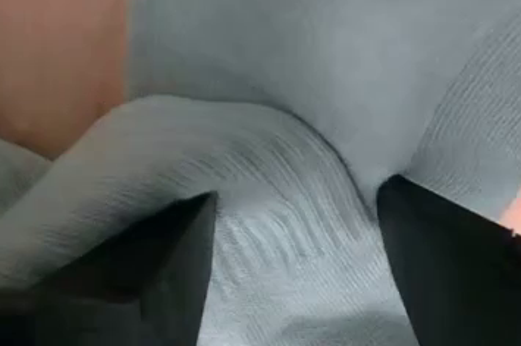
fingertip distance (the pale grey ribbed cloth near (366, 21)): 4 cm.
